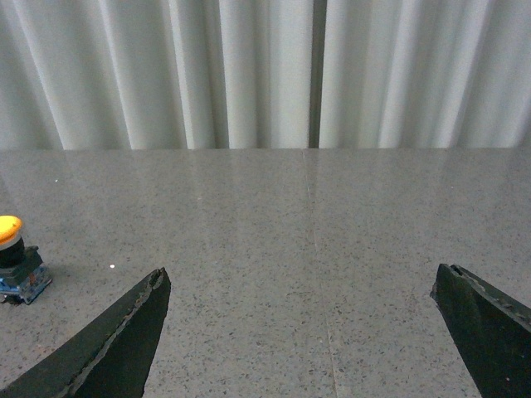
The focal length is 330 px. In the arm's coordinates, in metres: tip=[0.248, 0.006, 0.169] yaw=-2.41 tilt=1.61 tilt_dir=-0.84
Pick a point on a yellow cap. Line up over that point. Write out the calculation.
Yellow cap: at (10, 223)
Where the gripper would land: below the picture
Offset right in the picture ≈ -0.237 m
Offset up in the picture ≈ 0.169 m
Picture right, in the arm's axes = (cos(yaw), sin(yaw)) = (cos(-2.41), sin(-2.41)) = (-0.744, -0.668)
Picture up, in the arm's axes = (-sin(yaw), cos(yaw)) = (0.668, -0.744)
Move = offset right × picture right + offset up × picture up = -0.237 × (-0.744, -0.668) + 0.169 × (0.668, -0.744) = (0.289, 0.033) m
Target = tip + move = (0.248, 0.006) + (0.289, 0.033) = (0.537, 0.039) m
Distance to move = √(0.289² + 0.033²) = 0.291 m
Lined up to begin with (within 0.02 m)? 0.291 ≥ 0.02, so no
